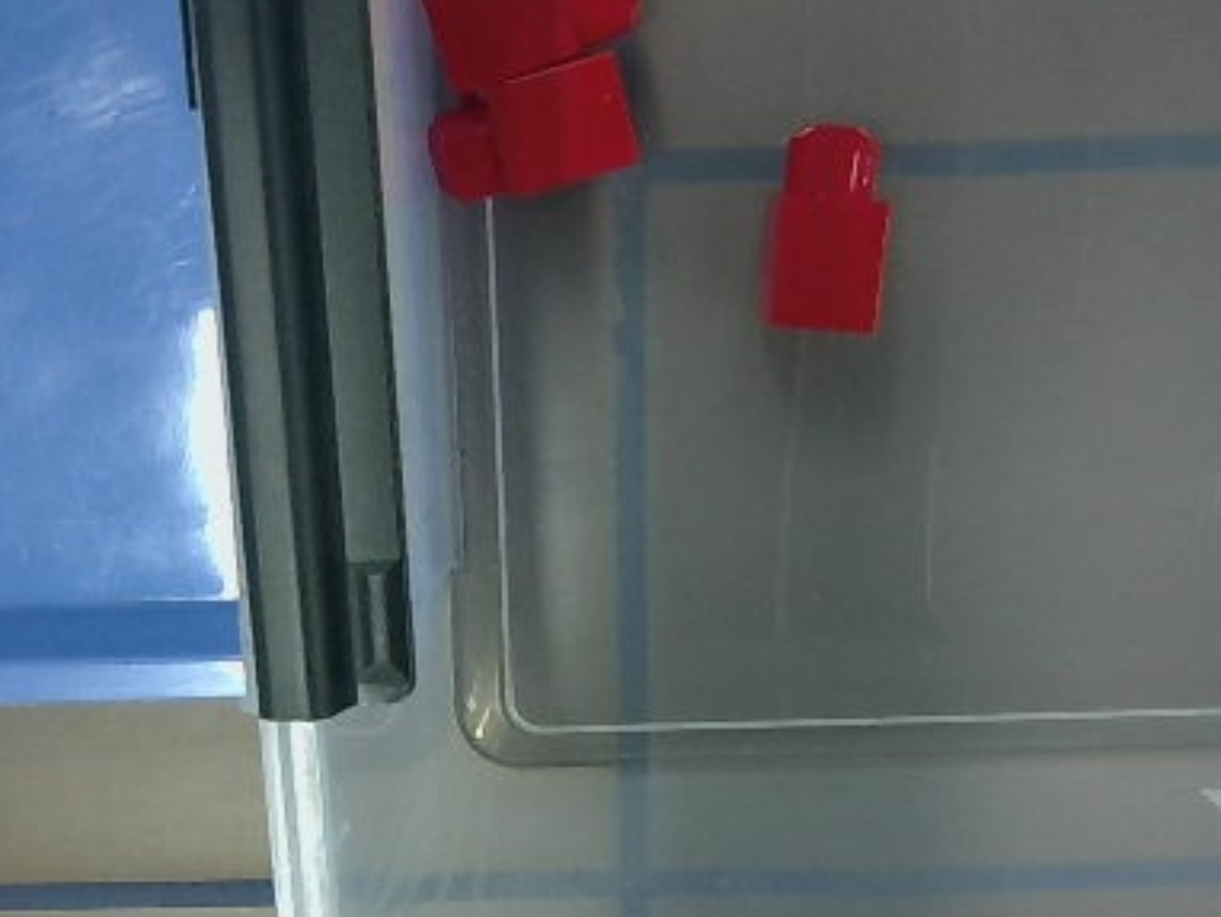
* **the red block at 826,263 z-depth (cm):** 41.9
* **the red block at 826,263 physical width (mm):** 31
